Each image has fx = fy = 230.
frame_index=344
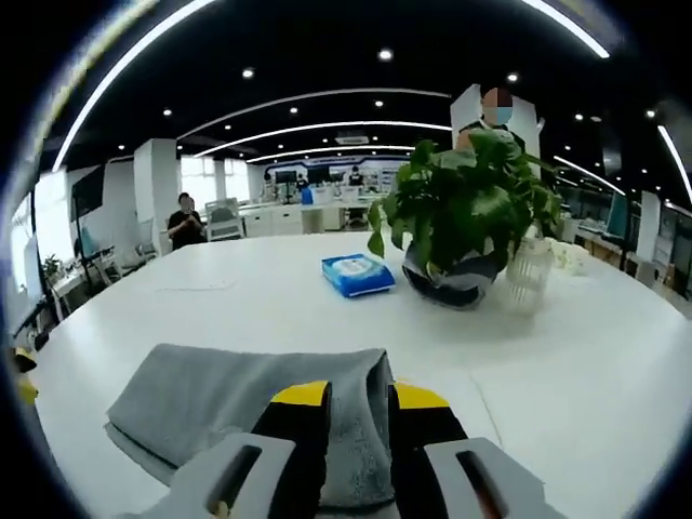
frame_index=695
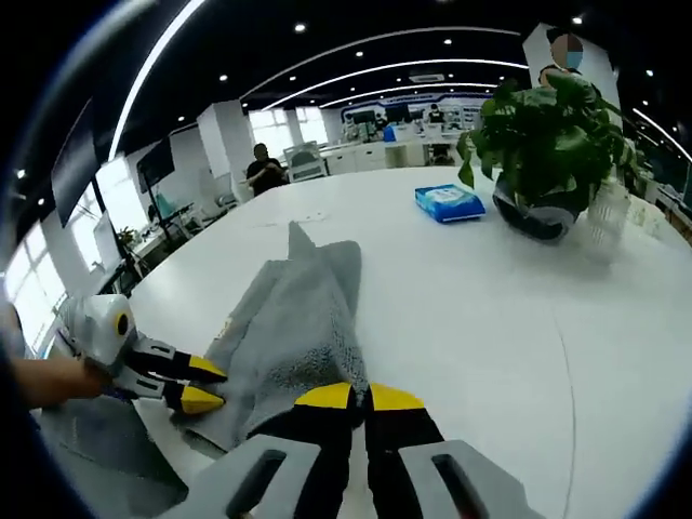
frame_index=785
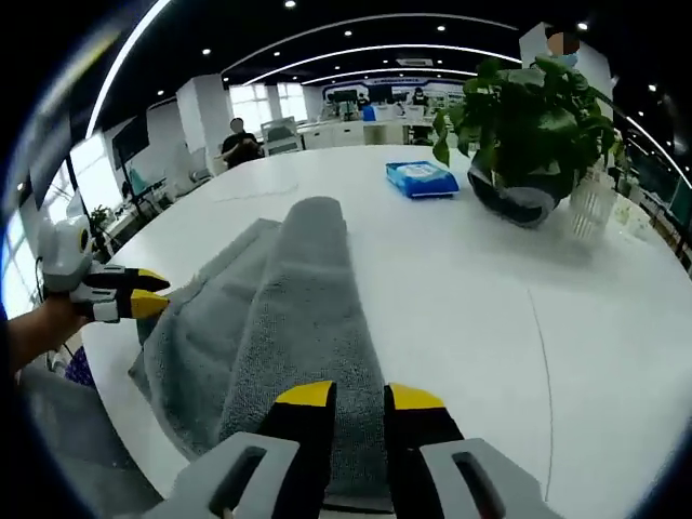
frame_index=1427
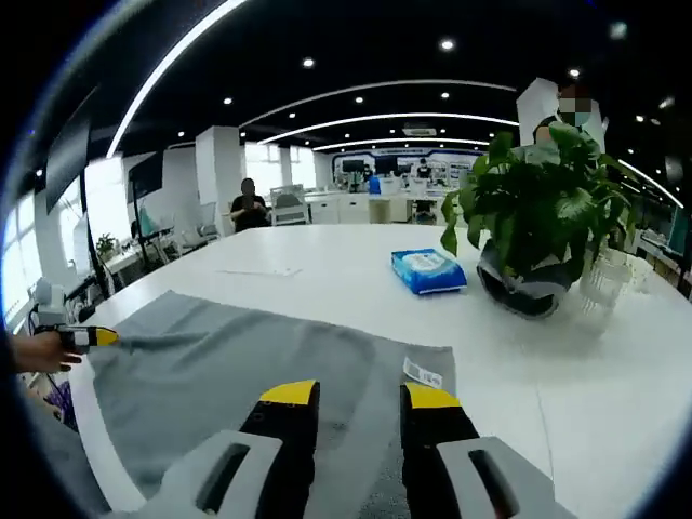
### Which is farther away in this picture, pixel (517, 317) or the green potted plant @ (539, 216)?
pixel (517, 317)

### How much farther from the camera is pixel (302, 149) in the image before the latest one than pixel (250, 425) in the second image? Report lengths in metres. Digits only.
2.35

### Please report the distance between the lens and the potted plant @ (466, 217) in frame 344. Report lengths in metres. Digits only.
0.27

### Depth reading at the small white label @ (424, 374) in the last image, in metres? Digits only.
0.22

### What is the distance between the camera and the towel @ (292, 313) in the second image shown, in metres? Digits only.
0.27

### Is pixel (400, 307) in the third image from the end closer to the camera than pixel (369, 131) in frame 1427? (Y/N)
Y

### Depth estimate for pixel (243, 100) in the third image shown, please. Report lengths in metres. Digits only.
3.48

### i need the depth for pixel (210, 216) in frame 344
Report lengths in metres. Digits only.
2.40

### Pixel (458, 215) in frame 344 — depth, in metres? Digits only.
0.28

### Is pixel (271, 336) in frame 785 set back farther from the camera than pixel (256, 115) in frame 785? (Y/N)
N

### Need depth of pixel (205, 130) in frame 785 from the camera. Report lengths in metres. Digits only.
2.72

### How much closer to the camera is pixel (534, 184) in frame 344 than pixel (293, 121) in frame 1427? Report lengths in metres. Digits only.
3.91

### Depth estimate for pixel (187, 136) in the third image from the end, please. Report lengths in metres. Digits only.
3.01

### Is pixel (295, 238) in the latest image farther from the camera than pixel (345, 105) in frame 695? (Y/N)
N

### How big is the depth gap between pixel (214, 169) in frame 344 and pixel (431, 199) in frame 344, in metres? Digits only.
4.24

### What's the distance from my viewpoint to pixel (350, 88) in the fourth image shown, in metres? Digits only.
2.94

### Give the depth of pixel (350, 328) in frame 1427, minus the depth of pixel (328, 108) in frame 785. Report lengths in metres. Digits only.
-3.92

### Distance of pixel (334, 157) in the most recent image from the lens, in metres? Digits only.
5.57

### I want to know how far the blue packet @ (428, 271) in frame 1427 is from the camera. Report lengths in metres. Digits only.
0.40

